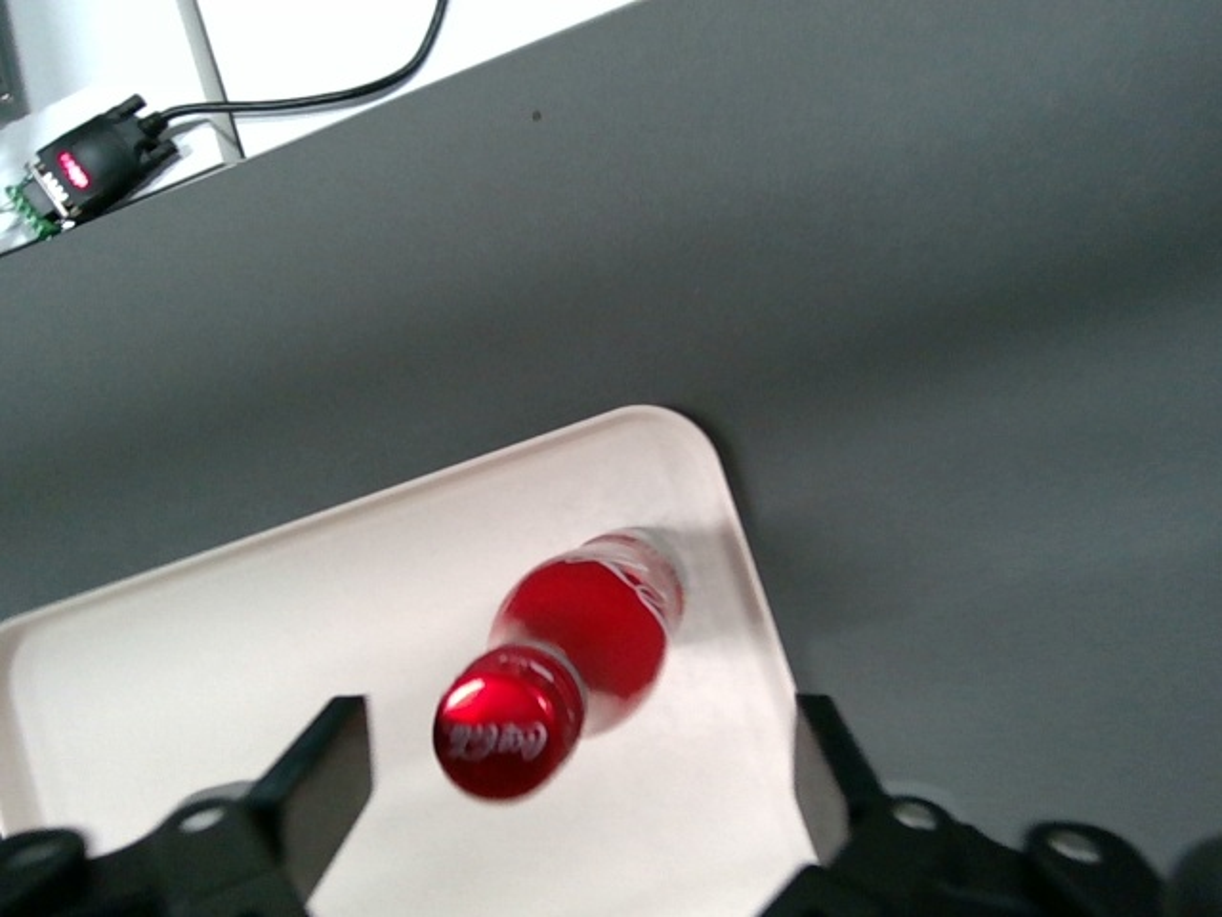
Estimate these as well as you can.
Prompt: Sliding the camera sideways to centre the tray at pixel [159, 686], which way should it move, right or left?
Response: left

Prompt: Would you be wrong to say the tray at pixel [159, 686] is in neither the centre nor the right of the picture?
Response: no

